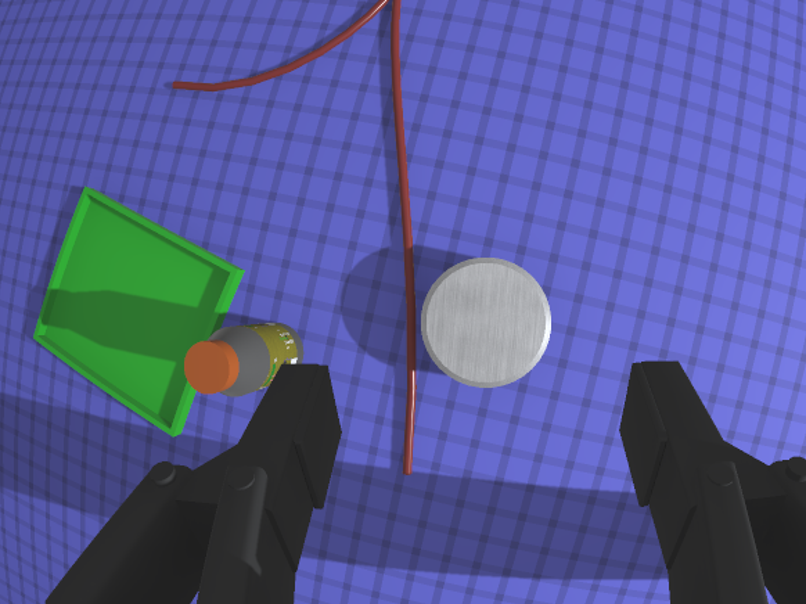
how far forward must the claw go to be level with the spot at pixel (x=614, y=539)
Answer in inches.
roughly 6.2 inches
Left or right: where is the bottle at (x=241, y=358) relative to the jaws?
left
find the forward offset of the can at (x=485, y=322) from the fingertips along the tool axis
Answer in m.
roughly 0.216 meters
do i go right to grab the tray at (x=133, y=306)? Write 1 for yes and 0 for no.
0
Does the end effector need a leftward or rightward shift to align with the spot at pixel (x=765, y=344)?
right
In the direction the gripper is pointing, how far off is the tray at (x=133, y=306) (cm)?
roughly 25.6 centimeters
